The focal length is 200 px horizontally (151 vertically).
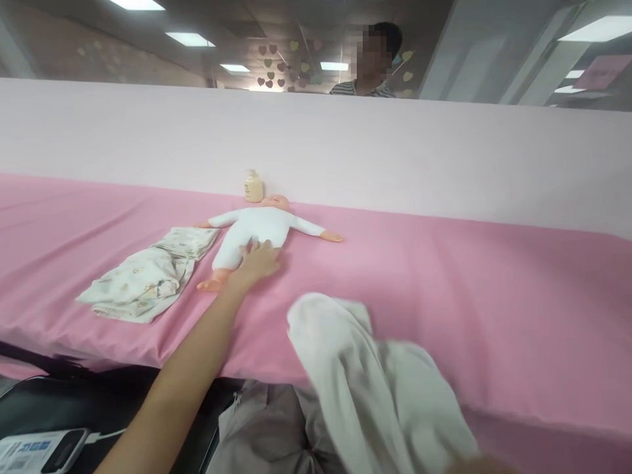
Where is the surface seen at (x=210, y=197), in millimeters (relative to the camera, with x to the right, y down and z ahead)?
(-482, -236, 896)

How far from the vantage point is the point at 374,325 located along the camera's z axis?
37.3 cm

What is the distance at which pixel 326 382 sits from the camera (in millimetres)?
242

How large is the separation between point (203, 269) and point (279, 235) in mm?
214

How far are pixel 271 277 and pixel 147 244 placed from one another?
37.9cm

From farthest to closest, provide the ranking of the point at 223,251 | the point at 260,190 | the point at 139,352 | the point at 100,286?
the point at 260,190, the point at 223,251, the point at 100,286, the point at 139,352

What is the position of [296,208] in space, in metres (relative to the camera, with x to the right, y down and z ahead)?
(-0.090, -0.164, 0.907)

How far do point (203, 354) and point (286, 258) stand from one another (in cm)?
31.6

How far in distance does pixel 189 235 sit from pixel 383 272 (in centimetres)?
53.7

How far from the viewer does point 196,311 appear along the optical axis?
0.348m

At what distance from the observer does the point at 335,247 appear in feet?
2.000

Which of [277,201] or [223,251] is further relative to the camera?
[277,201]

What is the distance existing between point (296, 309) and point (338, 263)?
0.225m

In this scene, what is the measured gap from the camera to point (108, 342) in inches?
11.17

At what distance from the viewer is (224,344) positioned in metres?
0.282

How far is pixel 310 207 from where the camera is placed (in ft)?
2.997

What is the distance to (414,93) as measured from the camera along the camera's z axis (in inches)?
70.47

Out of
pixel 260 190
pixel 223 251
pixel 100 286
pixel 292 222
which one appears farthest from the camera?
pixel 260 190

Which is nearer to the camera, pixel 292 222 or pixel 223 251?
pixel 223 251

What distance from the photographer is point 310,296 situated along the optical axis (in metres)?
0.400

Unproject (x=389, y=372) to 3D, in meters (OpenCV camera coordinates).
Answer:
(0.096, 0.236, 0.278)

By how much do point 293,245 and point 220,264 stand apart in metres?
0.221

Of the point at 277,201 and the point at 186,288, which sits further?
the point at 277,201
